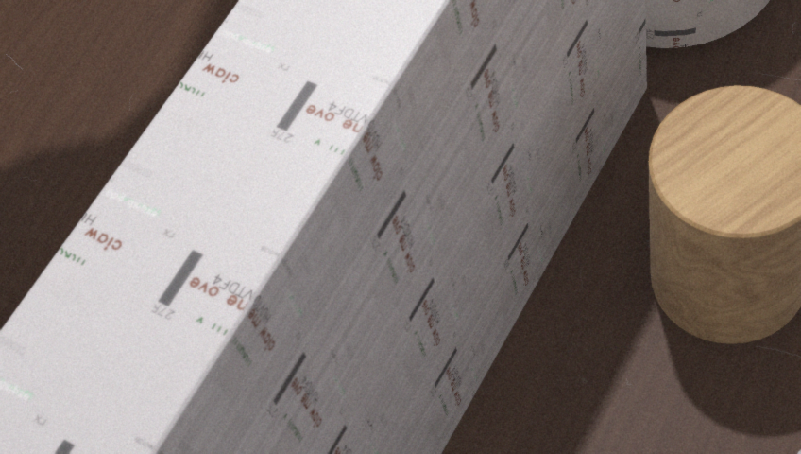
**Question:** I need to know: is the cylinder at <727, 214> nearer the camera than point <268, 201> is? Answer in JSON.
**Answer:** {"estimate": false}

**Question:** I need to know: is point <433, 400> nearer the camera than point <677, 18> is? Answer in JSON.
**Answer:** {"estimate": true}

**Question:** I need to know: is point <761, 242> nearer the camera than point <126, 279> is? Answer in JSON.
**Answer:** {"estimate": false}

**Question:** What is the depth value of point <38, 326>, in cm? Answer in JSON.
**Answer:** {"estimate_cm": 30.5}

